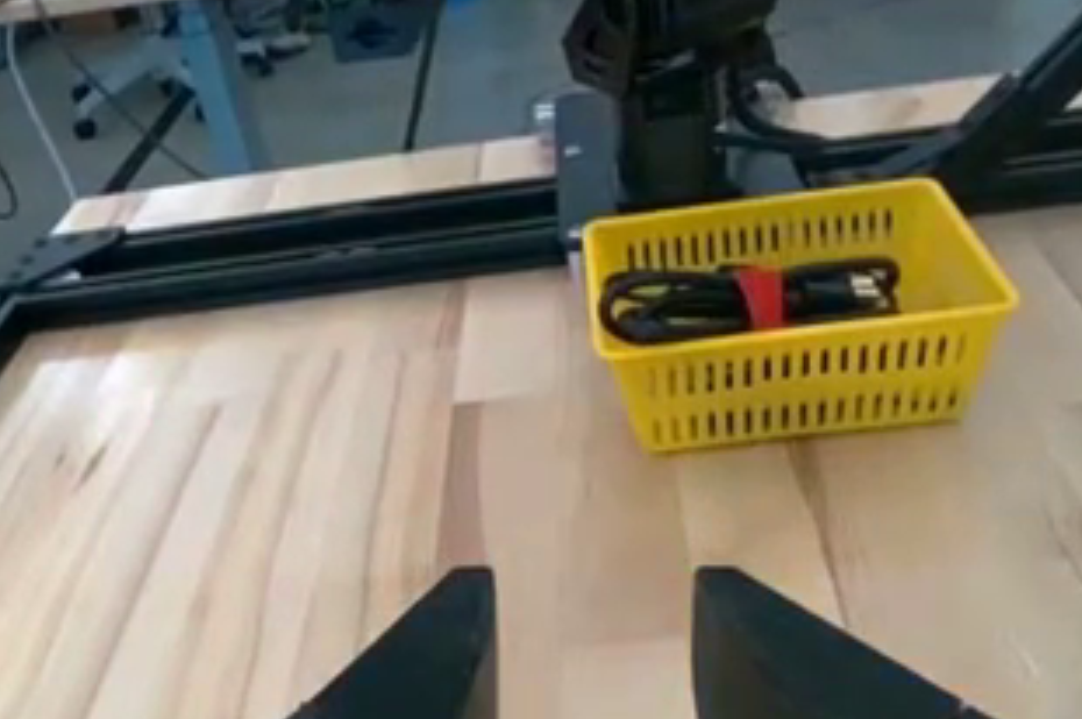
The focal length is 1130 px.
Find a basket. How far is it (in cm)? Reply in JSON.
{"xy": [874, 371], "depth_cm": 42.0}
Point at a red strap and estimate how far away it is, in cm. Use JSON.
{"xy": [755, 277], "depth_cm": 43.5}
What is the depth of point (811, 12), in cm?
345.1
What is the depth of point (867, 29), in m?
3.237
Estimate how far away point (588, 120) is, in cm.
67.7
